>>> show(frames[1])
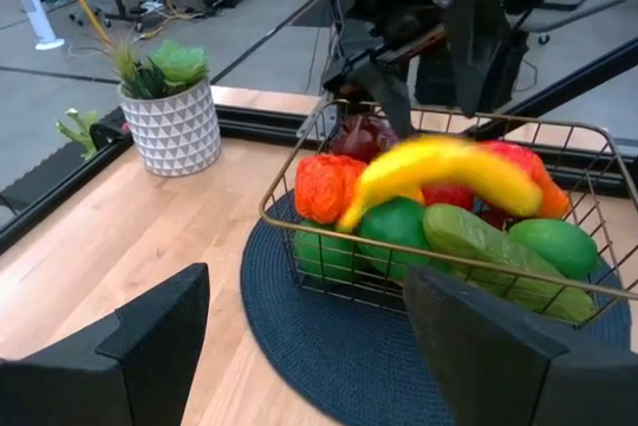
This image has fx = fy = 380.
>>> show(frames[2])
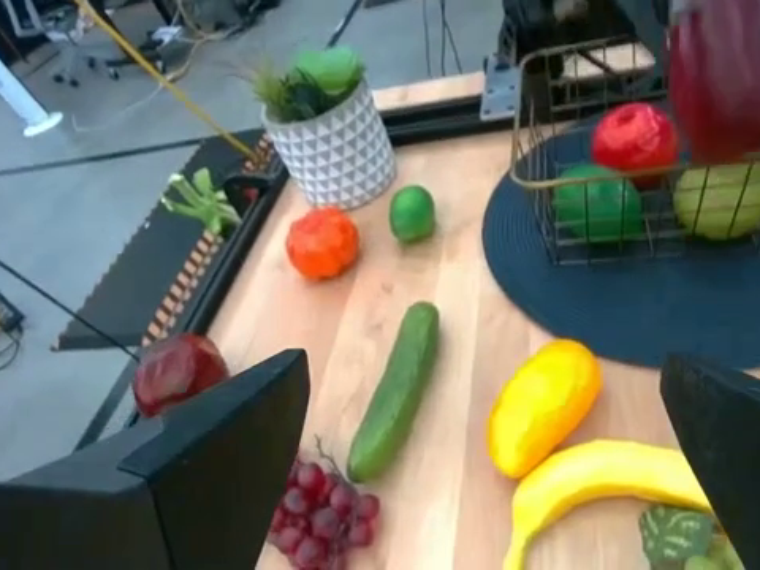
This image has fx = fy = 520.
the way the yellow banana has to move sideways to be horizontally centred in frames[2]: left.
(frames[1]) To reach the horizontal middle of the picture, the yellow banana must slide left.
